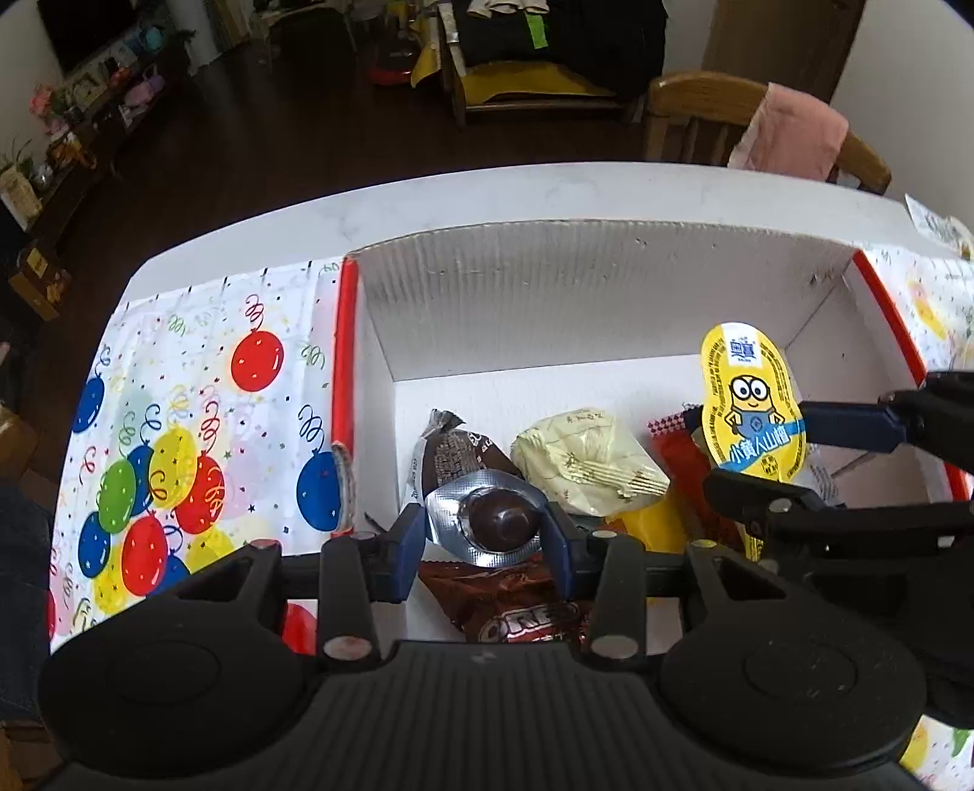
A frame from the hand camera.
the dark chocolate ball camera distance = 15.1 cm.
width across the dark chocolate ball = 2.4 cm.
less depth (the brown snack at column 495, row 605 vs the pink cloth at column 796, row 135) = The brown snack.
the balloon-print cloth at column 201, row 443 depth value = 25.6 cm.
